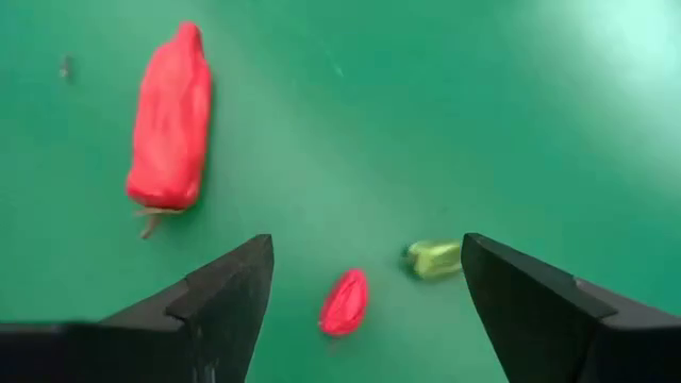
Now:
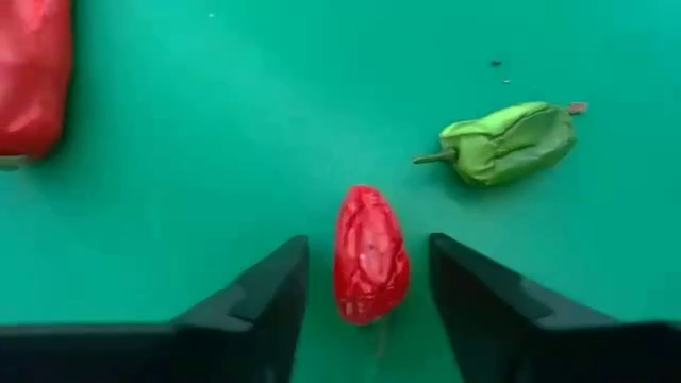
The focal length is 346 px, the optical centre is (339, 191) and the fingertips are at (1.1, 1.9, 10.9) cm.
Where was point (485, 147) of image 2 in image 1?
[430, 261]
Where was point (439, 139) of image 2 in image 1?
[407, 251]
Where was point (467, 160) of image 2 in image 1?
[419, 265]
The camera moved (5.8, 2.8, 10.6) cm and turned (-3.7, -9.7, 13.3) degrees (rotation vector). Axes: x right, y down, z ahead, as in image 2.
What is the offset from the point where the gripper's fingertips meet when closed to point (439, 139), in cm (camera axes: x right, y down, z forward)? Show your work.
Match in image 1: (407, 251)
Lens distortion: small
Without the rotation = (407, 251) rotated by (3.7, 9.7, -13.3) degrees = (479, 206)
Parallax in y = 206 - 139 = 67 px
Pixels from centre = 206 - 191 = 15 px
Depth = (focal length × move down - pixels from centre × move ahead) / parallax = (346 × 2.8 - 15 × 10.6) / 67 = (968.8 - 159) / 67 = 809.8 / 67 = 12.1 cm
Right of the camera = (x - centre x) × depth / focal length = (439 - 339) × 12.1 / 346 = 3.5 cm
Down from the camera = (y - centre y) × depth / focal length = (139 - 191) × 12.1 / 346 = -1.8 cm
Offset = (right, down, depth) - fingertips = (3.5, -1.8, 12.1) - (1.1, 1.9, 10.9) = (2.4, -3.7, 1.2) cm
Between the fingers? no
